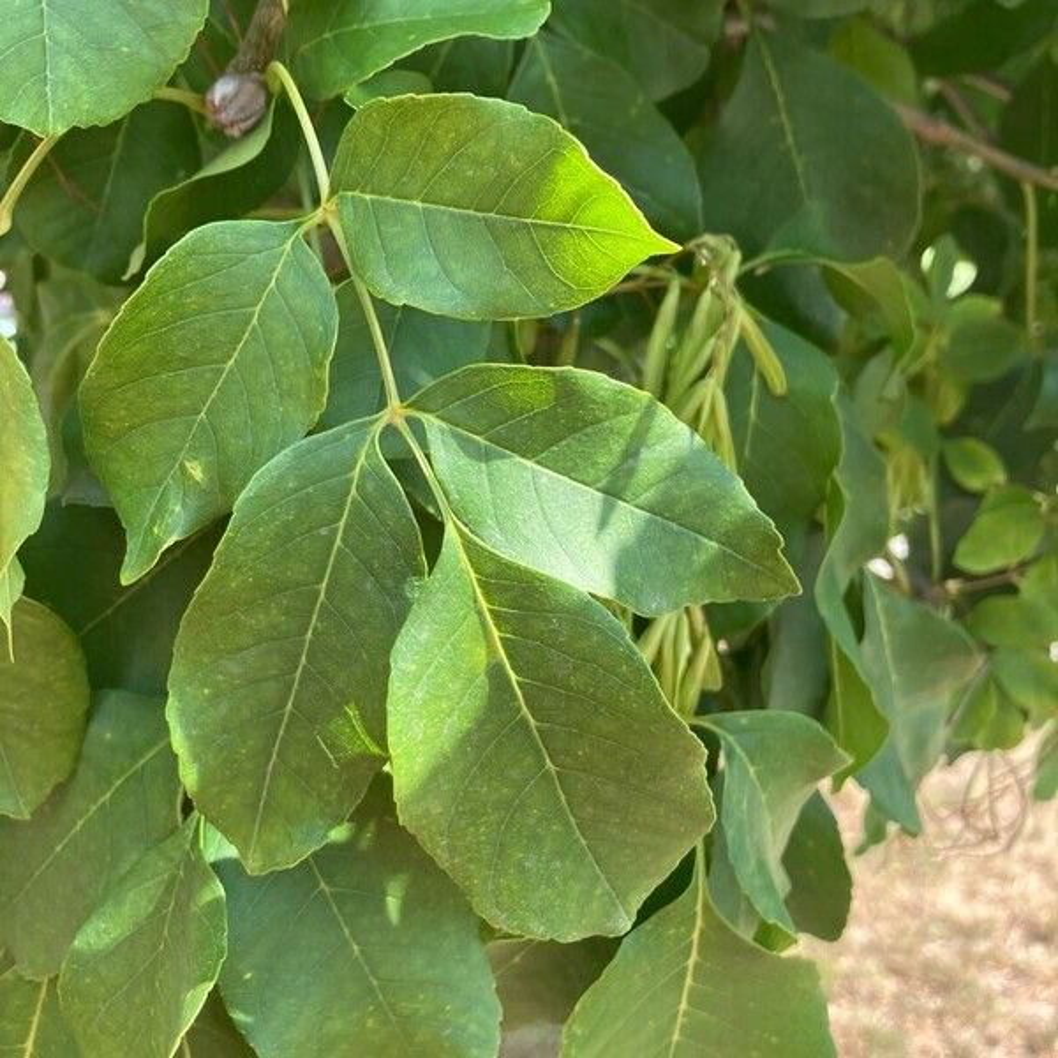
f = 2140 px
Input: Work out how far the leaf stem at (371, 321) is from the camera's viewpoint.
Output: ~306 millimeters
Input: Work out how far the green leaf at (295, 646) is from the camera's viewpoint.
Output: ~289 millimeters
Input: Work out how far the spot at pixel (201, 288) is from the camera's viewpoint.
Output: ~290 millimeters
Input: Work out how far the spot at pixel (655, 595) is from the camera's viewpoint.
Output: ~294 millimeters
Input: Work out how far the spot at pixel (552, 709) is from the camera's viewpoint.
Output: ~290 millimeters
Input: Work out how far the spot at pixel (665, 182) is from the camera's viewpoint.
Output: ~376 millimeters
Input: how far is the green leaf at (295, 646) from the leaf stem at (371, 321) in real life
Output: ~49 millimeters
